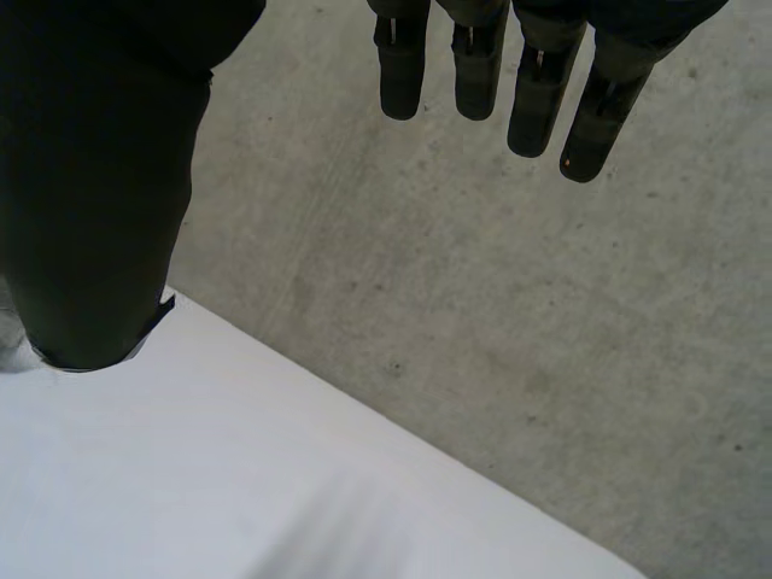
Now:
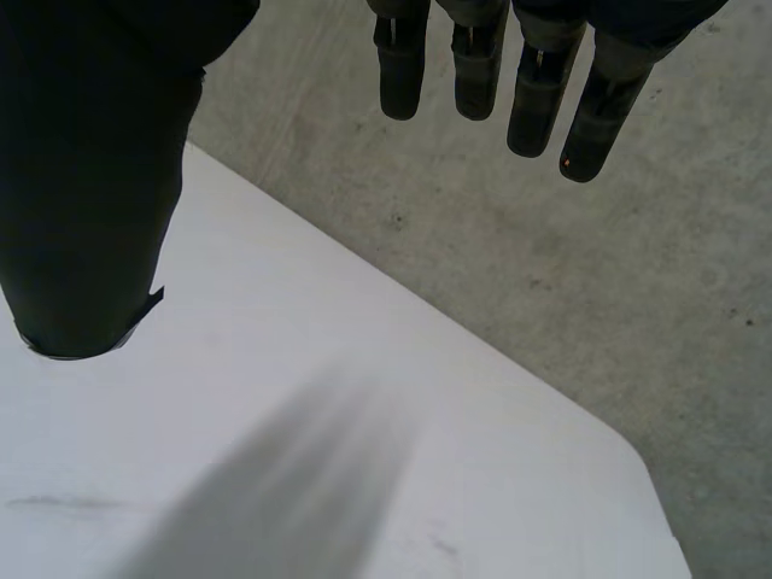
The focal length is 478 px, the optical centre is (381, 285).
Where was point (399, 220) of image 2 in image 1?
[398, 367]
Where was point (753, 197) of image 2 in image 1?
[715, 331]
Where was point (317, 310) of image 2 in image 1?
[331, 476]
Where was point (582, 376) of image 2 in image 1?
[589, 510]
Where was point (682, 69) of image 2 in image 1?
[633, 227]
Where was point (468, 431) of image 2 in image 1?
out of view
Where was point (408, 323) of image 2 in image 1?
[416, 474]
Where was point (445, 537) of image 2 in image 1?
out of view
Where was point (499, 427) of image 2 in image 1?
out of view
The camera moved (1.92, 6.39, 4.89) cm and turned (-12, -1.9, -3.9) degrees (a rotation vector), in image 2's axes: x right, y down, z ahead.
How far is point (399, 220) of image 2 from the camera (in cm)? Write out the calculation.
Same point in image 1: (398, 367)
Lens distortion: small
With the camera's turn undone = (398, 367) rotated by (12, 1.9, 3.9) degrees = (411, 268)
Shift in y = 268 - 220 = 48 px
Pixels from centre = 268 - 285 = -17 px
Depth = (focal length * move down - pixels from centre * move ahead) / shift = (478 * 6.39 - (-17) * 4.89) / 48 = (3054.42 - (-83.13)) / 48 = 3137.55 / 48 = 65.4 cm
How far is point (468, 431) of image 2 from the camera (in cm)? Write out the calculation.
Same point in image 1: out of view, so can't triangulate
Depth: about 44.0 cm
